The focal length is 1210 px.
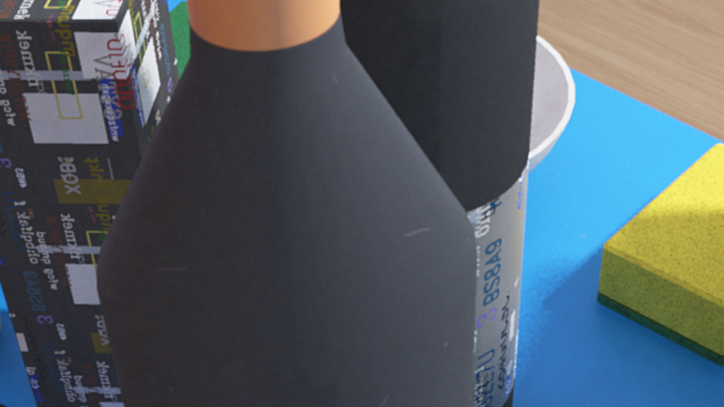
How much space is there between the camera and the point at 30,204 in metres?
0.475

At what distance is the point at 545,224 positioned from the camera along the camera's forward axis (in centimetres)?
64.8

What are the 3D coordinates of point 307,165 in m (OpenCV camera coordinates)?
(-0.011, -0.007, 0.239)

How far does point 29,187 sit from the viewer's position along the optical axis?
46.9 cm

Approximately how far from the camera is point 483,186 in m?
0.409

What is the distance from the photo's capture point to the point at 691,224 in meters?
0.585

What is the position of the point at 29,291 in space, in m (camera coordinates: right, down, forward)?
(-0.139, 0.037, 0.505)

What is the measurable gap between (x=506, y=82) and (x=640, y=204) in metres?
0.291

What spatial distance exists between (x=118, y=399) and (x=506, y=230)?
210mm

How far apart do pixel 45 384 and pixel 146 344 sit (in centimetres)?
30.6

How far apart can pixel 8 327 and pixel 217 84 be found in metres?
0.400

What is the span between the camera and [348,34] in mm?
369

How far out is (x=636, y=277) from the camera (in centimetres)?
57.1

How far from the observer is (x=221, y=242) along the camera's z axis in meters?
0.242

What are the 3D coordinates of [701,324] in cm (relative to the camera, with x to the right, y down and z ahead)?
(15.6, 5.6, 55.7)

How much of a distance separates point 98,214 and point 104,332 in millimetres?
66

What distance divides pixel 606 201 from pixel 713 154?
64 millimetres

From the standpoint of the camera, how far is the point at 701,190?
0.605 m
